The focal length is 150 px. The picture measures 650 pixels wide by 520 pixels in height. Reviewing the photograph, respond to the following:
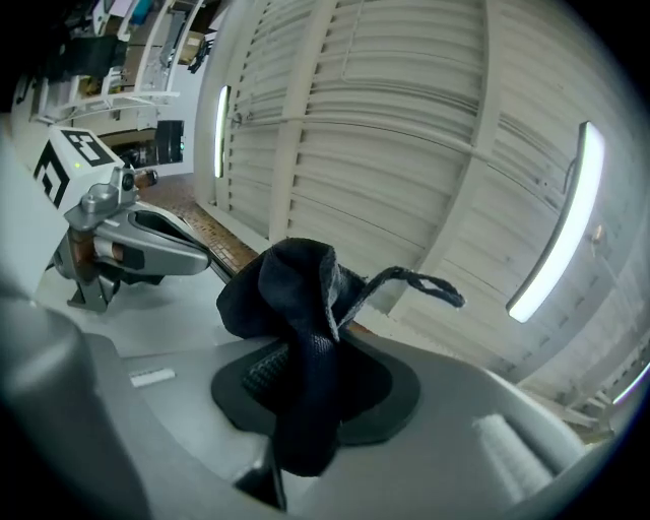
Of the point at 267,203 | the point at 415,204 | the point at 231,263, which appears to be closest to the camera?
the point at 415,204

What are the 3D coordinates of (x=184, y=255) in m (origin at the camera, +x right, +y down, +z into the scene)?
(-0.111, 0.000, 0.099)

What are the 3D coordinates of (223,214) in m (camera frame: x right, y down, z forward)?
(-1.474, -0.617, 2.040)

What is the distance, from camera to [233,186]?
2.07 meters

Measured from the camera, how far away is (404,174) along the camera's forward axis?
0.88 meters

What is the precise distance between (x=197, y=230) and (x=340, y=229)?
1683 mm

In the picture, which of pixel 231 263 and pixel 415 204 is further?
pixel 231 263

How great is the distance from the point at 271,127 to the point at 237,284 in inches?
75.51

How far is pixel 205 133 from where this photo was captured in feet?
5.30

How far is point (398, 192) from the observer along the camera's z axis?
3.103ft

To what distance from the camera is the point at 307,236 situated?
61.00 inches

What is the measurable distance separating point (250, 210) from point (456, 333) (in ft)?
8.76

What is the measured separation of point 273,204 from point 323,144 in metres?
0.71

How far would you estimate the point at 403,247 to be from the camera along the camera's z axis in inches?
41.31

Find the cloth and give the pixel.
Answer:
(295, 304)

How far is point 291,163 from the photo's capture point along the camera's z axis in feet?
4.20

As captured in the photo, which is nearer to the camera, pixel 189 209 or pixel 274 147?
pixel 274 147

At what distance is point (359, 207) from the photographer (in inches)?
45.25
